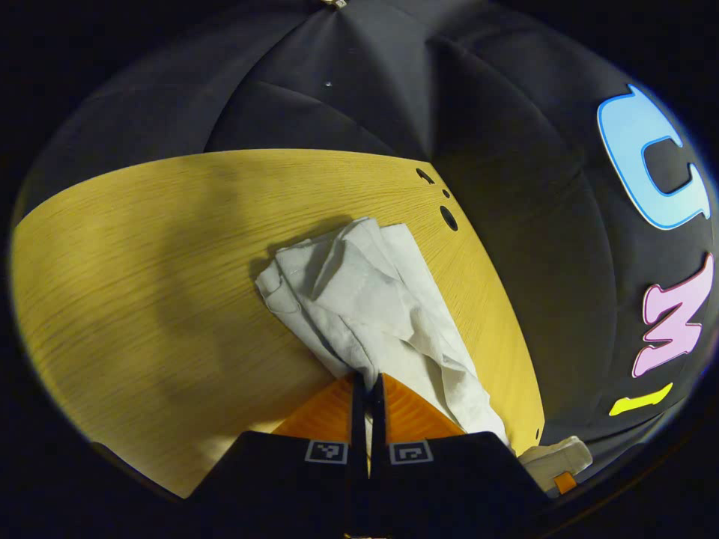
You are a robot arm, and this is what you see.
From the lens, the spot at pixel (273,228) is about 5.9 in away.
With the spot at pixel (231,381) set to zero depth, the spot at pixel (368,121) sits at 12.6 in.
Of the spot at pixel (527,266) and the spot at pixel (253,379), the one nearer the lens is the spot at pixel (253,379).
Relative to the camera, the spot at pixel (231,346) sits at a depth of 4.0 in.
